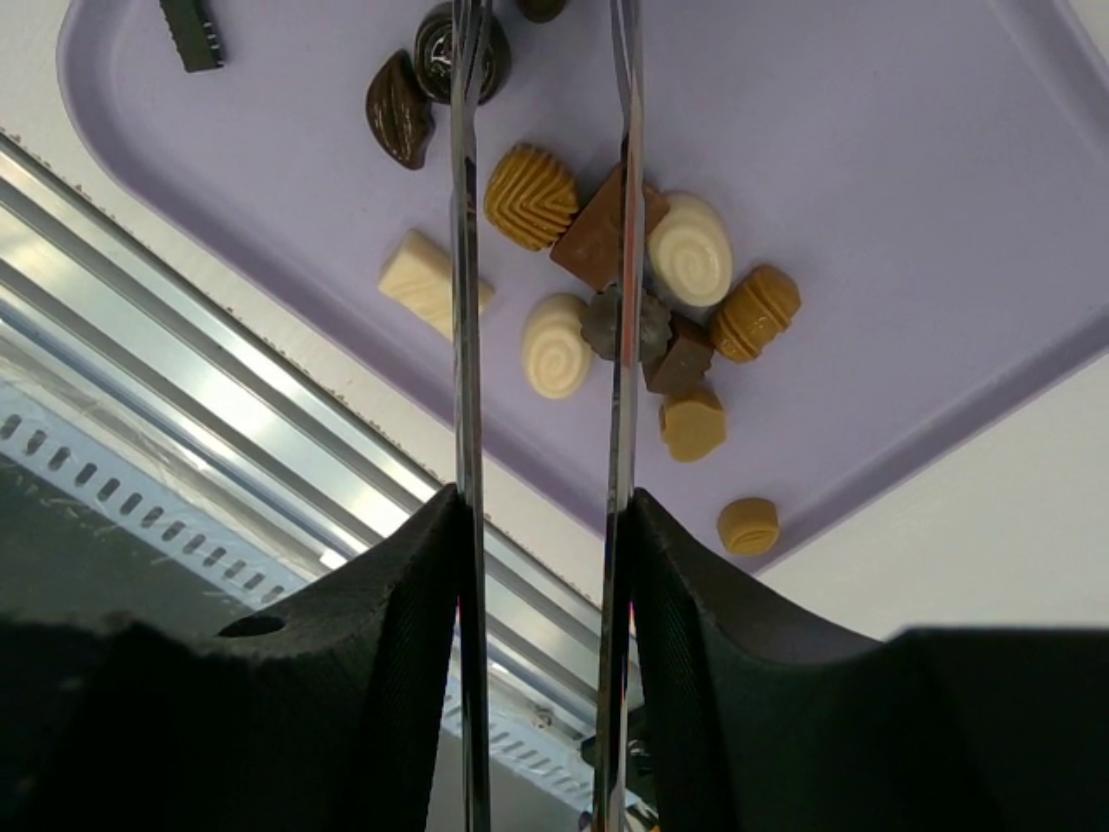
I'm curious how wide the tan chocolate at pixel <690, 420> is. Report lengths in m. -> 0.024 m.
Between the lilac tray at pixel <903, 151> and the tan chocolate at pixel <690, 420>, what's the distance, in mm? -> 109 mm.
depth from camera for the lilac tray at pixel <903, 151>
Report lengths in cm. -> 20.7 cm.
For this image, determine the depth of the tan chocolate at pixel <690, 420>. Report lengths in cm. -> 24.6 cm.
